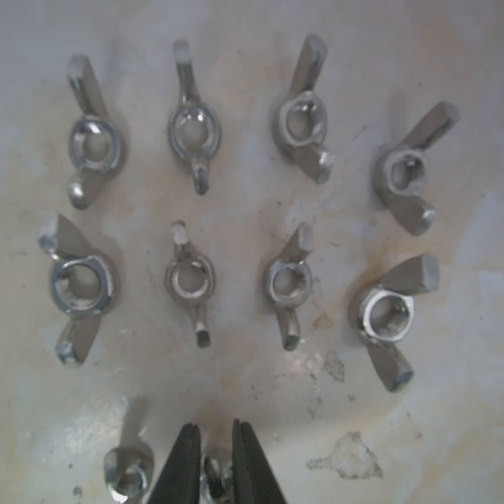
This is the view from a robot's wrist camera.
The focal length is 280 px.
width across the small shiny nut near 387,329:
20 millimeters
